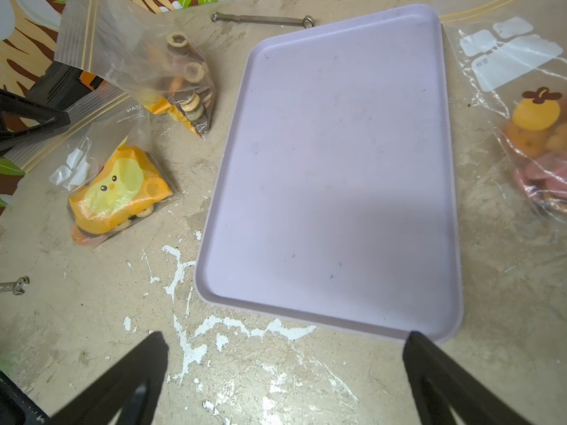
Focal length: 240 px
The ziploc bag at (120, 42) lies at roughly 30 centimeters from the camera.
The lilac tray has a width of 28 centimeters.
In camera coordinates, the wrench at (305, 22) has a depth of 38 centimeters.
